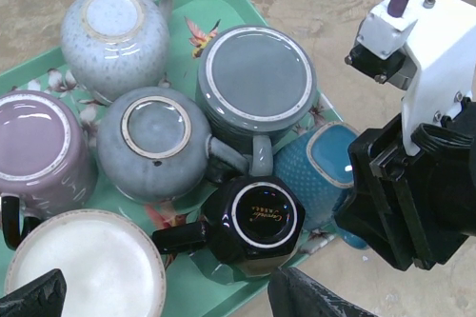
To close the horizontal gap between the black mug at (248,225) and the gripper by moving only the gripper, should it be shifted right or left?
=> right
If the image were displayed upside down on a monitor, which of the large grey mug at (257,80) or the black mug at (248,225) would a viewer see further up the screen?
=> the black mug
If you index the photo as a matrix with rows counted from the top, does the large grey mug at (257,80) sit in an earlier row than the blue mug at (310,163)?
=> yes
